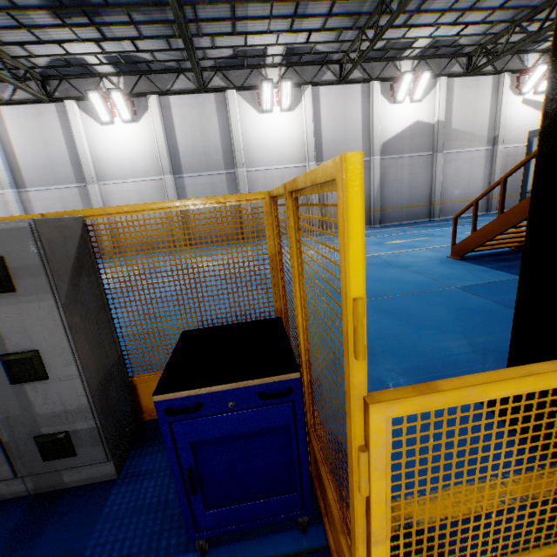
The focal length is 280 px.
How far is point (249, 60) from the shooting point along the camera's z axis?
558 inches

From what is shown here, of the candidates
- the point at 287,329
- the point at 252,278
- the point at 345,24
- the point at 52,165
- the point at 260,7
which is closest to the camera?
the point at 287,329

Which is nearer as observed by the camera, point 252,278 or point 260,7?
point 252,278

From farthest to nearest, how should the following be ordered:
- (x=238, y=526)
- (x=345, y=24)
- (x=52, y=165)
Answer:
(x=52, y=165) → (x=345, y=24) → (x=238, y=526)

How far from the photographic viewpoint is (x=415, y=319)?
15.5ft

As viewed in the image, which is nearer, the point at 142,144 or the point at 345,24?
the point at 345,24

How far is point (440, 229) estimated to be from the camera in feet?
46.0

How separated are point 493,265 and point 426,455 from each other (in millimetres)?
8143

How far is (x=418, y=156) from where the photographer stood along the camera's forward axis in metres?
16.9

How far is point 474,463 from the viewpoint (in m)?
2.21

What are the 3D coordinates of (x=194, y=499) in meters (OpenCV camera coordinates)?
(-0.51, 1.33, 1.68)

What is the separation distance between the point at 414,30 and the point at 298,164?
785 cm

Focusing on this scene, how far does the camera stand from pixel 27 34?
10.6m

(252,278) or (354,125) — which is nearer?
(252,278)

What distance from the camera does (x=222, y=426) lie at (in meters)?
1.57

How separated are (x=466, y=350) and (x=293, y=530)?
122 inches

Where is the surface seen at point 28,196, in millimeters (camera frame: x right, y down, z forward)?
(-13336, -4384, 14844)

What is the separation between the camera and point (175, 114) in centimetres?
1476

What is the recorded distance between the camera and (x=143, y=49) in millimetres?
12281

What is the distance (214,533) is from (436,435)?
1.97 m

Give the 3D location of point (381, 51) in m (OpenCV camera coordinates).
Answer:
(5.44, -11.95, 14.68)

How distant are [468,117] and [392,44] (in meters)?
6.56

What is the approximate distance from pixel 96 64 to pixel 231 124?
652 cm
